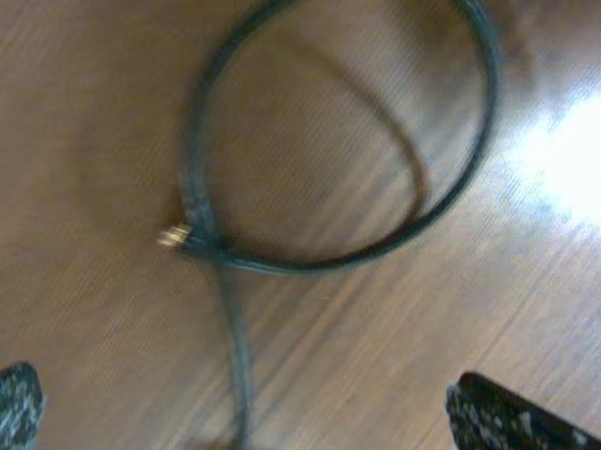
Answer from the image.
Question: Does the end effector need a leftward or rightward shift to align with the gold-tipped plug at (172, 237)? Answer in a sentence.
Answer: To line up with the gold-tipped plug at (172, 237), the gripper must shift left.

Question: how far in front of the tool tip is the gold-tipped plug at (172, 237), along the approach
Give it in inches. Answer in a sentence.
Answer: The gold-tipped plug at (172, 237) lies ahead of the gripper tips, along the gripper axis, by 4.0 inches.

